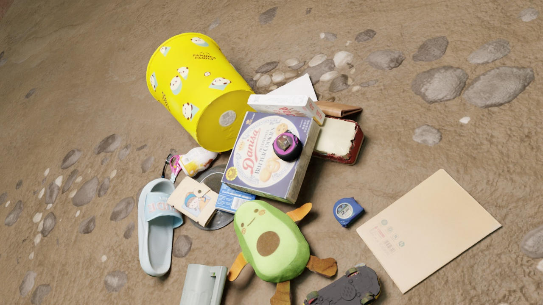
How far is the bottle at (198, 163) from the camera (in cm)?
101.6
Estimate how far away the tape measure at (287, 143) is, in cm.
78.6
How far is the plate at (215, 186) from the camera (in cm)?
96.2
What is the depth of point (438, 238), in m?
0.72
